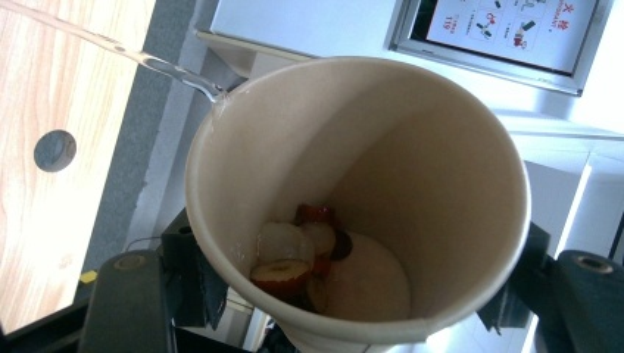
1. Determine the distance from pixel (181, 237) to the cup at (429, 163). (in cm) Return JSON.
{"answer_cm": 7.4}
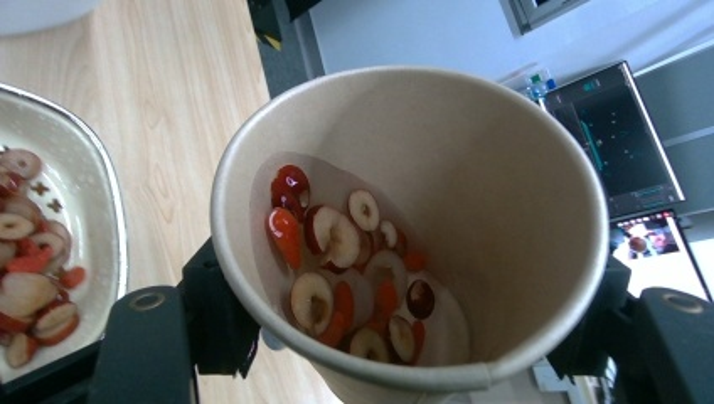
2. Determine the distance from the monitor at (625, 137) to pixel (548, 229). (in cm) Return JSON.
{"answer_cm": 177.5}
